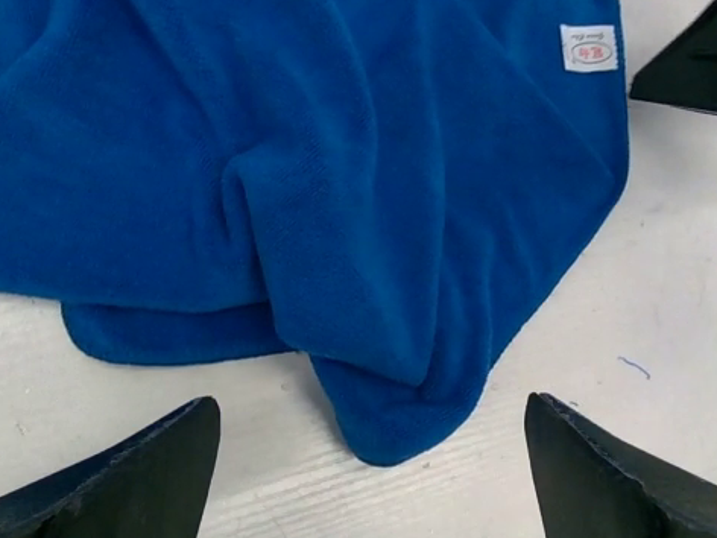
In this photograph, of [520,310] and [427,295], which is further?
[520,310]

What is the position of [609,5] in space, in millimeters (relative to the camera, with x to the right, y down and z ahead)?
(137, -143, 319)

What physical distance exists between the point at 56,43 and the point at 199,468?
0.165 meters

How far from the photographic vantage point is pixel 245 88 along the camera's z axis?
0.740 feet

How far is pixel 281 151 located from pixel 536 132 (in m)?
0.131

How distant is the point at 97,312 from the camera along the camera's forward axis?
0.725 ft

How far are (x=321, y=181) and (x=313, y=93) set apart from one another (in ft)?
0.119

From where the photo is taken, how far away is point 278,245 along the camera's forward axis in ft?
0.694

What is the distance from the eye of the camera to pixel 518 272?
27.4cm

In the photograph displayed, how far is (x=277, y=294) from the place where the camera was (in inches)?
8.41

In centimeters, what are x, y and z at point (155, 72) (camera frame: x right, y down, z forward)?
(-7.5, -7.3, 23.0)

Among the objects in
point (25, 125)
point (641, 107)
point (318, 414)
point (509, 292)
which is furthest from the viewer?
point (641, 107)

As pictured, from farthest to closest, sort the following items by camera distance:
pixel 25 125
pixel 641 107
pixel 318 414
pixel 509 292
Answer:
1. pixel 641 107
2. pixel 509 292
3. pixel 318 414
4. pixel 25 125

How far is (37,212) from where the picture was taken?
213mm

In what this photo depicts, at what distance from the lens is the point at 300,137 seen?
0.216 m

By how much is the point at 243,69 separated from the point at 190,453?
0.493ft

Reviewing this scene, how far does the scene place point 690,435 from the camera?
30.7cm

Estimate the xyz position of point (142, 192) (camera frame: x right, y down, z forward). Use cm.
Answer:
(-7.8, -2.7, 22.2)

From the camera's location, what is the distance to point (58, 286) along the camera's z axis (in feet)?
0.705

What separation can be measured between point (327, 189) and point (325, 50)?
57 mm

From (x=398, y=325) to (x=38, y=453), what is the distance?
0.135 metres

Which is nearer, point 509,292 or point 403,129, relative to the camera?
point 403,129

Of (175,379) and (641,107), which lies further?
(641,107)
